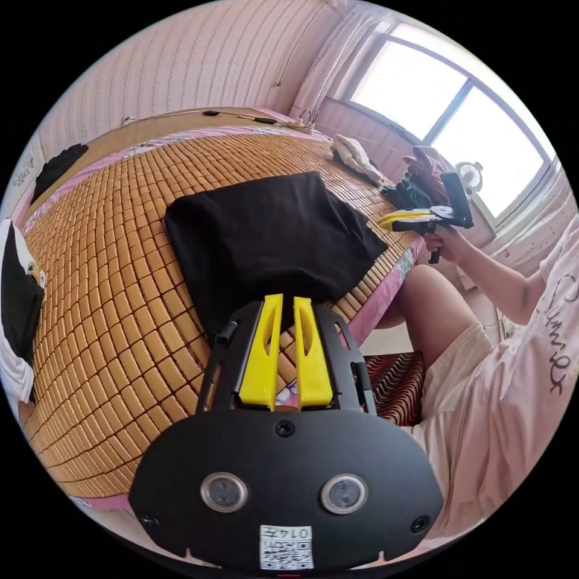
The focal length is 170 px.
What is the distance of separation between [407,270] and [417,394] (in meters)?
0.361

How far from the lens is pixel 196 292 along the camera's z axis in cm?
20.2

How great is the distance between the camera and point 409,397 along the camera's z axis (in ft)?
0.776

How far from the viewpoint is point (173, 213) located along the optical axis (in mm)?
242

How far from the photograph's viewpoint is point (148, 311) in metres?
0.173

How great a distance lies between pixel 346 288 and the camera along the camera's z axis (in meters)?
0.279

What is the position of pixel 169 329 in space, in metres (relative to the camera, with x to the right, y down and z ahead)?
(-0.153, 0.042, 0.177)

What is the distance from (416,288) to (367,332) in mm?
245

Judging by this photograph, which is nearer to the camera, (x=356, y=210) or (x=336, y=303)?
(x=336, y=303)

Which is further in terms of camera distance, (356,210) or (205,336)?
(356,210)

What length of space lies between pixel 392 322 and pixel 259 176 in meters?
0.583

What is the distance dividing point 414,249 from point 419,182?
1.092 ft

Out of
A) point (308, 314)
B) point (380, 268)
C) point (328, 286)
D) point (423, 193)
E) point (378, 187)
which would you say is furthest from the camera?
point (378, 187)

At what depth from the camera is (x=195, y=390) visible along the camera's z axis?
0.158m

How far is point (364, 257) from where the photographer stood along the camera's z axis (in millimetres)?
333

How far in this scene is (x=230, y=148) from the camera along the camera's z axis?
0.422 metres

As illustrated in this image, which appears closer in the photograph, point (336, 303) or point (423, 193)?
point (336, 303)

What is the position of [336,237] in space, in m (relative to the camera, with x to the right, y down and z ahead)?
(0.091, -0.118, 0.326)

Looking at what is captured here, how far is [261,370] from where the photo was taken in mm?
70

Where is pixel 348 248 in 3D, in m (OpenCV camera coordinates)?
(0.115, -0.096, 0.326)

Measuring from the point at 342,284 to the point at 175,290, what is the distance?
0.256m

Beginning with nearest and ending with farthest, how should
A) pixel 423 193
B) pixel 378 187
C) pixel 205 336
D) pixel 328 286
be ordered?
pixel 205 336 < pixel 328 286 < pixel 423 193 < pixel 378 187

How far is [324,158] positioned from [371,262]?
62.7 cm
